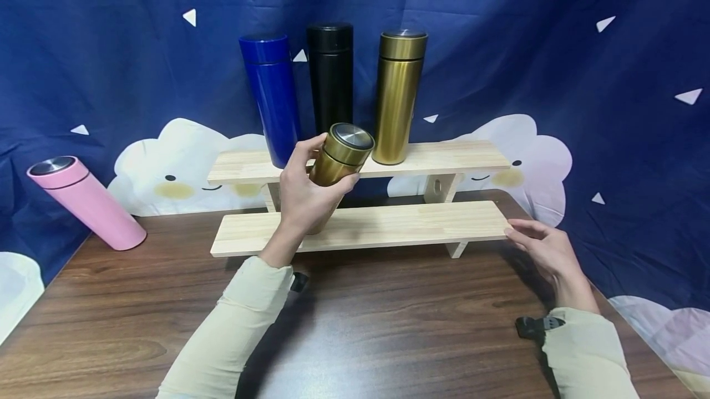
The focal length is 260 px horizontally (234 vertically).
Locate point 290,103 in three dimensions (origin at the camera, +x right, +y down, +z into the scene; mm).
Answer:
(-92, -167, 417)

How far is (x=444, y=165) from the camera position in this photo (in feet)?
1.61

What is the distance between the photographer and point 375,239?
484 mm

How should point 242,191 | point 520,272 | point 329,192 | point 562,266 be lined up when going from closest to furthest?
point 329,192 → point 562,266 → point 520,272 → point 242,191

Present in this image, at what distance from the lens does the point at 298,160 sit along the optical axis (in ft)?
1.06

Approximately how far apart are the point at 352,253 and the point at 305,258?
97 mm

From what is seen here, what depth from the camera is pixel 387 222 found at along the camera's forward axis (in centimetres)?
50.9

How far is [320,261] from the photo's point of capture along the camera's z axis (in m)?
0.53

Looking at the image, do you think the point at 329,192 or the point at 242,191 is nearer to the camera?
the point at 329,192

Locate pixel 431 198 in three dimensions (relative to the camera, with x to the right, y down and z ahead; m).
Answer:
(0.198, -0.003, 0.635)

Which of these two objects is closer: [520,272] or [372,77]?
[372,77]

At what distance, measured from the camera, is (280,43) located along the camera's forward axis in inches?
14.01

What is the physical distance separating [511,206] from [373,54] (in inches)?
19.82

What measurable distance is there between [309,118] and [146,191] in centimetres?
41.1

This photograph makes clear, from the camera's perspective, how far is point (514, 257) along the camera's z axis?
53.8 cm

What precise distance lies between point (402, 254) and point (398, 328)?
0.16 m

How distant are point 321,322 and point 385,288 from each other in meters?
0.13

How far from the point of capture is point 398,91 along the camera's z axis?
0.40 meters

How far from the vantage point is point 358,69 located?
1.480 feet

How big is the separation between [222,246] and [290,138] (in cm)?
24.8

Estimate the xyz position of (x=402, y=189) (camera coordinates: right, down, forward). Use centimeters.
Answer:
(13.7, -2.7, 67.7)

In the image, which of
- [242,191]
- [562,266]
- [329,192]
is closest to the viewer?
[329,192]

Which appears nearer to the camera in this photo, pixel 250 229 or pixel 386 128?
pixel 386 128
